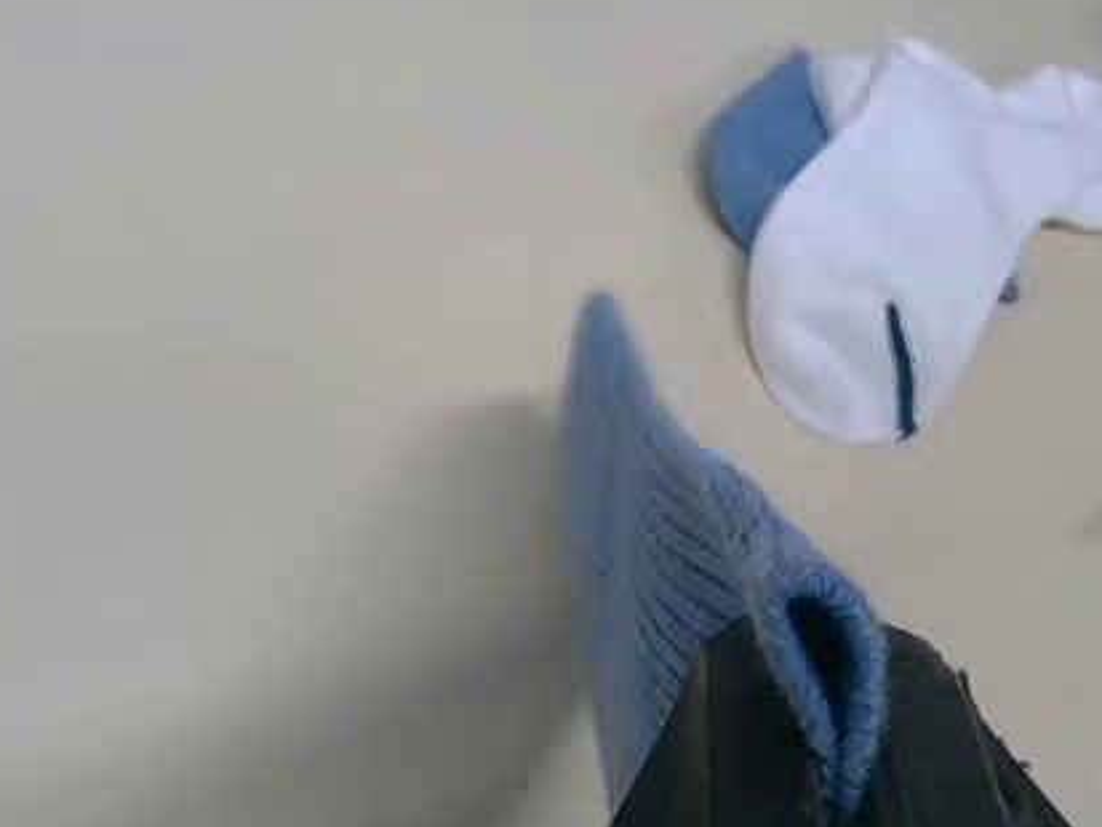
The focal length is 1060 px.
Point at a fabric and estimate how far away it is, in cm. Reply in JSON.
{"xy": [903, 225], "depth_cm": 34.2}
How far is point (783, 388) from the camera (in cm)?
30.4
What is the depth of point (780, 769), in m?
0.068
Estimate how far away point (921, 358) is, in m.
0.322
